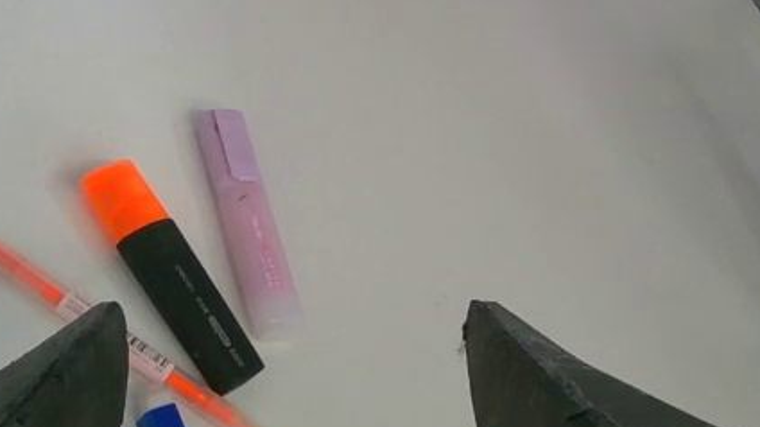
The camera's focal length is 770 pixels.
will need to grip the stubby black highlighter at (137, 223), how wide is it
Use millimetres. Leave out the unit.
24

The orange pen at (31, 273) or the lilac highlighter at (253, 241), farther from camera?
lilac highlighter

What's the range from the camera to the stubby black highlighter at (137, 223)? Use millimetres. Leave out the unit.
313

How far is it from the orange pen at (31, 273) over to the stubby black highlighter at (137, 223)? Use millimetres. Leave out the unit.
45

